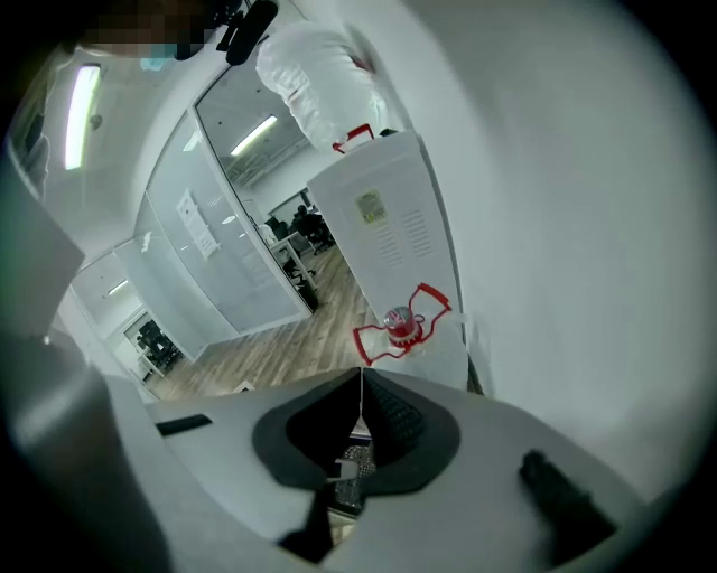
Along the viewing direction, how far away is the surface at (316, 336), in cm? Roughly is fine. Maybe 133 cm.
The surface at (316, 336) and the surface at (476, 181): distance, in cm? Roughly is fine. Just about 137 cm.
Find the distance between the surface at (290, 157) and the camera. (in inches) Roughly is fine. About 125 in from the camera.
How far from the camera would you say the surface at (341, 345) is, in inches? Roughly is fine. Somewhere near 44 in.
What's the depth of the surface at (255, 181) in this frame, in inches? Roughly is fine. About 140 in.
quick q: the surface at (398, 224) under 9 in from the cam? nope
